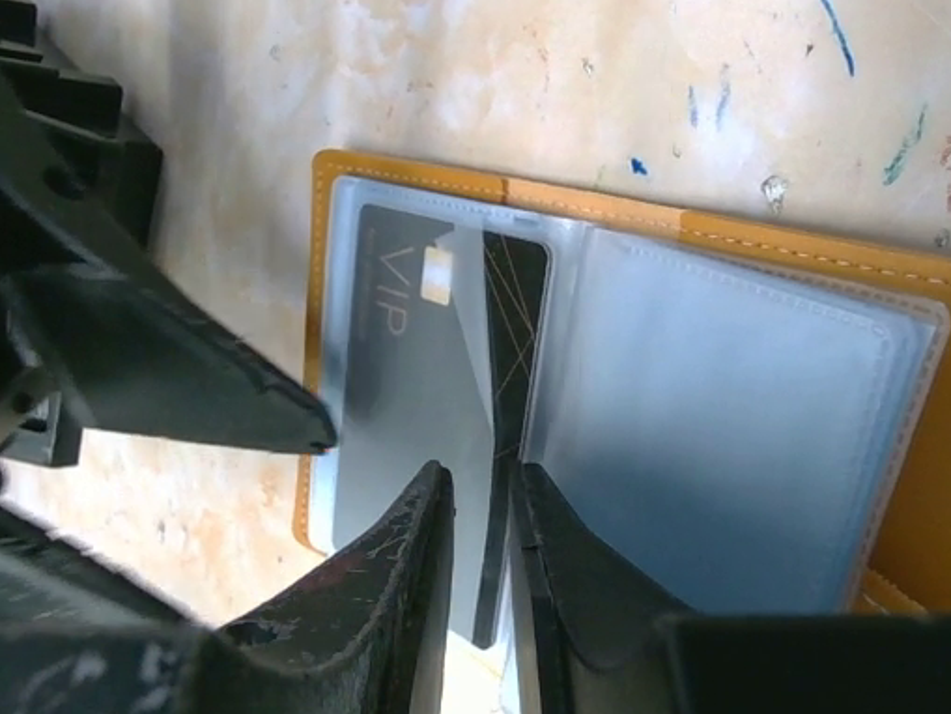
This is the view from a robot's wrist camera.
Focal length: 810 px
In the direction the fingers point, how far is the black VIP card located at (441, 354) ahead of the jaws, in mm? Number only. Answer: 31
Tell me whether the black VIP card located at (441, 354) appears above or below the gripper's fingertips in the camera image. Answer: above
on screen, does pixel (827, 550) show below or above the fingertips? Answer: below
